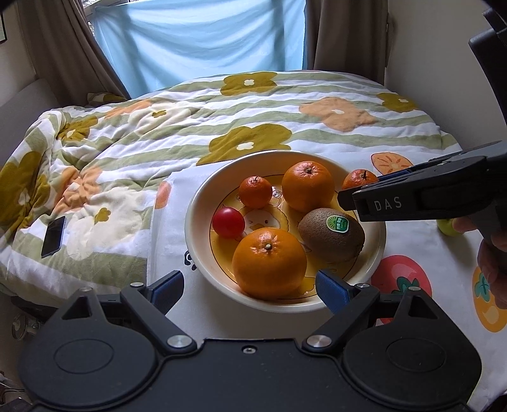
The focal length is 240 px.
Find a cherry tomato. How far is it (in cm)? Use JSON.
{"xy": [228, 222], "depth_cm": 22.8}
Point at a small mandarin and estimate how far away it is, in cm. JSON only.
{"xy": [255, 192], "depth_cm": 24.8}
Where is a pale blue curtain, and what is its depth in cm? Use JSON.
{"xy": [203, 38], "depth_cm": 109.2}
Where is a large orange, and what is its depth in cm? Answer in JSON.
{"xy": [269, 263], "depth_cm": 17.1}
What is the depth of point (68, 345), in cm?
4.5
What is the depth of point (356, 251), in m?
0.193
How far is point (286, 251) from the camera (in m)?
0.174
